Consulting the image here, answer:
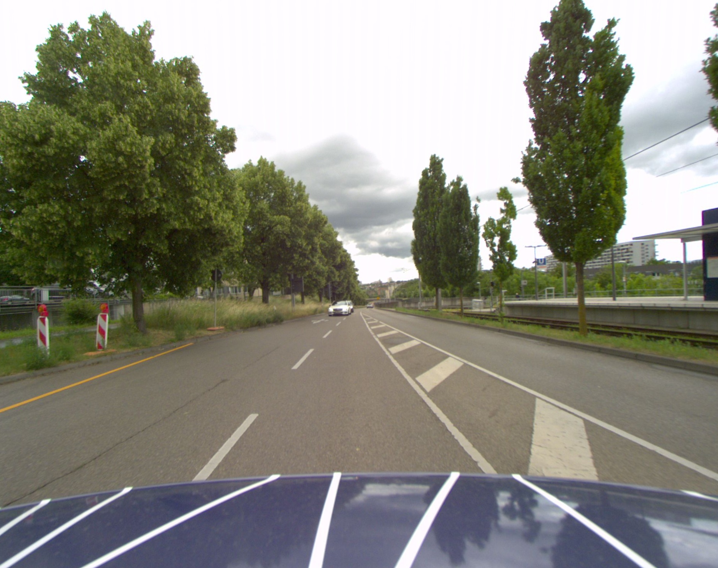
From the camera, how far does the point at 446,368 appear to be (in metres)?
8.13

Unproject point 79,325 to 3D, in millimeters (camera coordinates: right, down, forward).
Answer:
(-14298, 2115, 16874)

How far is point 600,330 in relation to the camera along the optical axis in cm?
1683

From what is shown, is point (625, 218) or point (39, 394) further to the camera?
point (625, 218)

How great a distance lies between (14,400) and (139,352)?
4.57 meters

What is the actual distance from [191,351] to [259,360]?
3.49 meters

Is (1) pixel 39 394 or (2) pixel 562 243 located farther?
(2) pixel 562 243

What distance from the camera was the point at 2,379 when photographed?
685 centimetres

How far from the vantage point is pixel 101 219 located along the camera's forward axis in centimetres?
999

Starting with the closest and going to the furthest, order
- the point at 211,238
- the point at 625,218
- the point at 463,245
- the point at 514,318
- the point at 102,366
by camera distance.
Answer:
the point at 102,366 → the point at 625,218 → the point at 211,238 → the point at 463,245 → the point at 514,318

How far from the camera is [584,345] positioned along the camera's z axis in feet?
32.9

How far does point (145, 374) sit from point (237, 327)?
9.29m

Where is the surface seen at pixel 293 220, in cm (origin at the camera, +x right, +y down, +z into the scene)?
(-481, -452, 2502)

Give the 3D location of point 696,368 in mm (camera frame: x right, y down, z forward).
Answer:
(6338, 1598, 6937)

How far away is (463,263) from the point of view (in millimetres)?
21486

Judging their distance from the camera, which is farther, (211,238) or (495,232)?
(495,232)

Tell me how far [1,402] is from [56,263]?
5.49 m

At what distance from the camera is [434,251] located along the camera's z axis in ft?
87.7

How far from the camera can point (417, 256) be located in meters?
27.3

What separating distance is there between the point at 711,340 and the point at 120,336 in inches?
807

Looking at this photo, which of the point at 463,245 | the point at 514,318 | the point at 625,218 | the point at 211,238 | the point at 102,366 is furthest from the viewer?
the point at 514,318

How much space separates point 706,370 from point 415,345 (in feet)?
22.6

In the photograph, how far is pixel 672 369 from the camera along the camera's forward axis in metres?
7.06
